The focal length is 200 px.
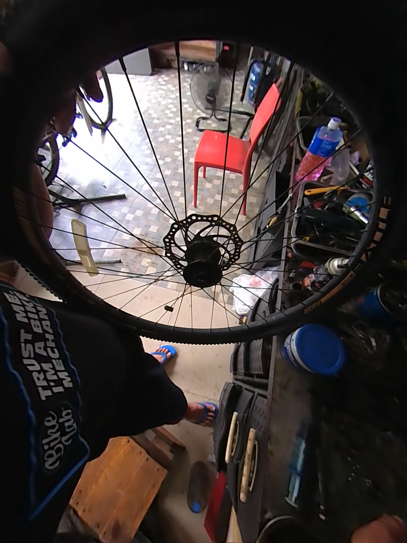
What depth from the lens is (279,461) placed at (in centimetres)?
41.8

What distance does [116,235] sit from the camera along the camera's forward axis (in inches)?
67.45

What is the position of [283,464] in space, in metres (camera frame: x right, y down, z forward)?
(0.169, 0.406, 0.417)

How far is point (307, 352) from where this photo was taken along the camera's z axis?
0.43 meters

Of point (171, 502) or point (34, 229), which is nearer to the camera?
point (34, 229)

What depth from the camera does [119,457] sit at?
0.77m

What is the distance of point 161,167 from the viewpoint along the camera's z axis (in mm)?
2121

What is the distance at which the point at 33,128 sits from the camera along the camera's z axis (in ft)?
0.69

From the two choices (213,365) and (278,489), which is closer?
(278,489)

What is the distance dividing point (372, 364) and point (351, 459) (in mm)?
204

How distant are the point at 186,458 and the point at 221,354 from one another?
0.55 m

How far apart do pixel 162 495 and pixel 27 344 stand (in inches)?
51.93

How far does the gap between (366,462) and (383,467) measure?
0.04 metres

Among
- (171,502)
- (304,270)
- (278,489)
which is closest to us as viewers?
(278,489)

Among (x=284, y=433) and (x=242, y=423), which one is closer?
(x=284, y=433)

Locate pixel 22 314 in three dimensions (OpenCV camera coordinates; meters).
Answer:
(-0.211, 0.051, 0.231)

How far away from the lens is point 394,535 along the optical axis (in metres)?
0.30

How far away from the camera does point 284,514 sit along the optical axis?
0.37m

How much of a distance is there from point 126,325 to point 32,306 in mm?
283

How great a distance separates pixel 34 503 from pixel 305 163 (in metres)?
0.98

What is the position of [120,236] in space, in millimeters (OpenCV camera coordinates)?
(-718, -303, 1718)

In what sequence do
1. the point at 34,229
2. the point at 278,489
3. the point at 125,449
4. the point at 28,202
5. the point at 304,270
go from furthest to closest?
1. the point at 125,449
2. the point at 304,270
3. the point at 278,489
4. the point at 34,229
5. the point at 28,202

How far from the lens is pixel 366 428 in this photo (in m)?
0.44
